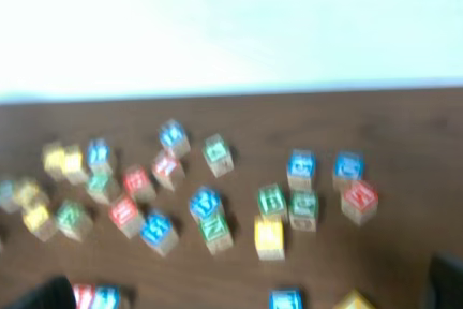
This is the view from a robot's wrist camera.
Operator: If the yellow block at x=268, y=226 is handed over to where the blue block at x=349, y=166 sits, which way does it travel in the image, right or left?
Robot: right
Operator: For a person facing the camera, which one is on their right, the blue block at x=349, y=166 or the yellow block at x=268, y=226?
Robot: the yellow block
